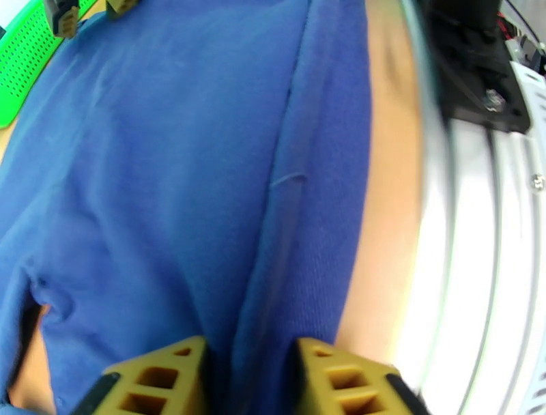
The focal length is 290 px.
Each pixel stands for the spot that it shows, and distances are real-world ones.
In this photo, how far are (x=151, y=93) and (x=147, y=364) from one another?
0.484 ft

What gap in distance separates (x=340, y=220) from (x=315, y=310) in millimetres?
36

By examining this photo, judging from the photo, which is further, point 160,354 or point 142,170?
point 142,170

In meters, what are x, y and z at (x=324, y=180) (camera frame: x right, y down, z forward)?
(0.027, -0.012, 0.112)

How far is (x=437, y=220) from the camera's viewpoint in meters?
0.106

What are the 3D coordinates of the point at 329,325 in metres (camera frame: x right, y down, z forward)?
(0.027, 0.043, 0.099)

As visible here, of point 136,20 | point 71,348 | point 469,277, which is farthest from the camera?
point 136,20

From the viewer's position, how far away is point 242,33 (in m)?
0.147

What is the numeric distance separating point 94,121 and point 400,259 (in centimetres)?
19.1

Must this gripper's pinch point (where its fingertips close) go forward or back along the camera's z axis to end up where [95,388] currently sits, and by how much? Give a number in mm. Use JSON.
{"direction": "back", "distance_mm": 38}

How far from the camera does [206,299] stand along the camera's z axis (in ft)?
0.357

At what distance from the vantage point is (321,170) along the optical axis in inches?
4.45

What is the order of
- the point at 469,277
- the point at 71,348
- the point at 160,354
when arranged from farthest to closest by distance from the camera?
the point at 71,348 → the point at 469,277 → the point at 160,354

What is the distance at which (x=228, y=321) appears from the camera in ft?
0.341

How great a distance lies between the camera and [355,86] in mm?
124

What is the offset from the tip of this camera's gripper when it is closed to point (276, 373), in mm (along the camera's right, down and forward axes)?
(5, 12, 2)

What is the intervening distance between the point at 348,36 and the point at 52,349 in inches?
9.92

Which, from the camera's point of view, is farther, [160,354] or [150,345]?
[150,345]

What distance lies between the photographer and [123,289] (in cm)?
12.3

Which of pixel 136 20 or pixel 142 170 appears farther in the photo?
pixel 136 20

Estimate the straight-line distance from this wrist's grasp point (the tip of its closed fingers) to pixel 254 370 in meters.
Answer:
0.010

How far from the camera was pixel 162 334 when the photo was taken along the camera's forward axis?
0.112 m

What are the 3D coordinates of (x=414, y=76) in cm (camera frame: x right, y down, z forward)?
(8.7, -7.4, 12.6)

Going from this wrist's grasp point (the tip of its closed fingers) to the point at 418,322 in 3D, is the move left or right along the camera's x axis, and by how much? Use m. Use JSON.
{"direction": "right", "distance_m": 0.064}

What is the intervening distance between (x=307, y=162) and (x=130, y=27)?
20.7 cm

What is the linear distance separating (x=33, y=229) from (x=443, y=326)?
0.240m

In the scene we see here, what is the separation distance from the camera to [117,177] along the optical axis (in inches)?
5.52
